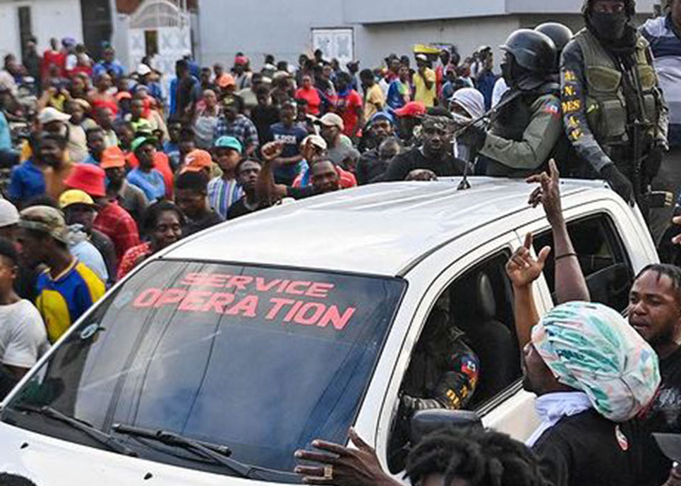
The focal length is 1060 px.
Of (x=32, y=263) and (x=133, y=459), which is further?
(x=32, y=263)

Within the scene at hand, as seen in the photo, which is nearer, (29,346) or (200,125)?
(29,346)

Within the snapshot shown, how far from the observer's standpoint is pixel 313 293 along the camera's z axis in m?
3.68

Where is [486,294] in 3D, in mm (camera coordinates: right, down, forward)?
(549, 194, 3973)

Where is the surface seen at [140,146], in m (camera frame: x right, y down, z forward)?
(-1.64, -0.80, 9.17)

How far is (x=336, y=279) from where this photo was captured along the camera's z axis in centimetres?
369

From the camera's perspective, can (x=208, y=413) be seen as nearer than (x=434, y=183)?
Yes

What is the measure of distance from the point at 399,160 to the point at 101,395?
14.3 feet

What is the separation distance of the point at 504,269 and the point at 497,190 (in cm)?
87

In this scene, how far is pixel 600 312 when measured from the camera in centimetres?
300

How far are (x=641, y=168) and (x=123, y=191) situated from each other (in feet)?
13.4

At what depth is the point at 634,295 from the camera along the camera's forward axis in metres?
3.63

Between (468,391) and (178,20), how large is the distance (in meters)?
25.1

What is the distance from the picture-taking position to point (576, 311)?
9.86 feet

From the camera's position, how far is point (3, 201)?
18.9 ft

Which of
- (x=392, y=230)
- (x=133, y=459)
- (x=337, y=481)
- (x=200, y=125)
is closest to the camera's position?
(x=337, y=481)

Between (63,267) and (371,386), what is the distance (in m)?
2.66

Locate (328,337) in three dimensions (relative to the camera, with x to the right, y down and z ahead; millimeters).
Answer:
(-36, 310, 3530)

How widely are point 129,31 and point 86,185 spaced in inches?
811

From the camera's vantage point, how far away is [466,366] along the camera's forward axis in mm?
3772

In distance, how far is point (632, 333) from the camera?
3.00m

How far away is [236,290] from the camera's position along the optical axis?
382 cm

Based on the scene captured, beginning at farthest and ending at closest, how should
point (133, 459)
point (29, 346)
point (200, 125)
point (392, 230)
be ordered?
point (200, 125) → point (29, 346) → point (392, 230) → point (133, 459)
